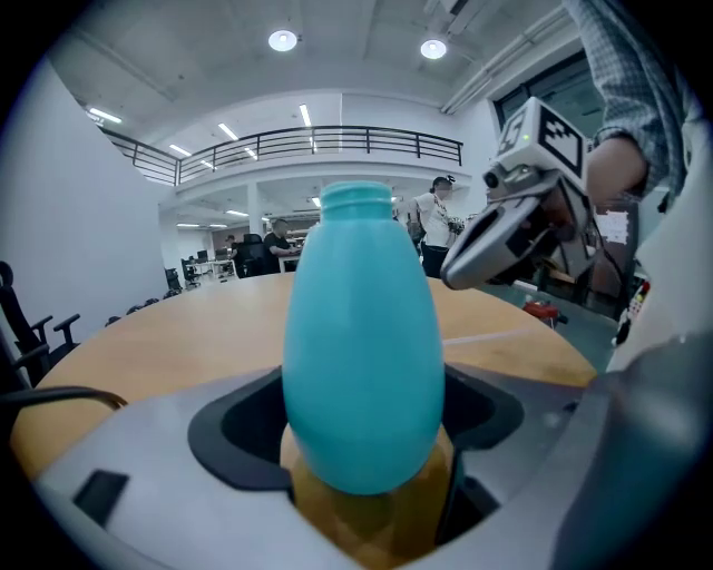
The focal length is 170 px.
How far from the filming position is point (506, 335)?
215mm

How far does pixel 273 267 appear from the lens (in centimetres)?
212.1

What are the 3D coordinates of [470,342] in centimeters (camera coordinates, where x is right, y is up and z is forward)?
(16.7, -8.8, 21.7)

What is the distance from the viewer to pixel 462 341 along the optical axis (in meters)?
0.22

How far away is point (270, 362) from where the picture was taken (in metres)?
0.19

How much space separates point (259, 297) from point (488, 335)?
1.795ft

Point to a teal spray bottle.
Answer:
[362, 356]

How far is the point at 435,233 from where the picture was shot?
159.0cm

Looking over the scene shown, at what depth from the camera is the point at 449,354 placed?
19.8 cm

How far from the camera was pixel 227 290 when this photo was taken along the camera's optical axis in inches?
20.97

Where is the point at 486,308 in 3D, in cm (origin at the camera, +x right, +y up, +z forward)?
(28.3, -5.6, 31.9)

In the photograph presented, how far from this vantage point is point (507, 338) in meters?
0.21
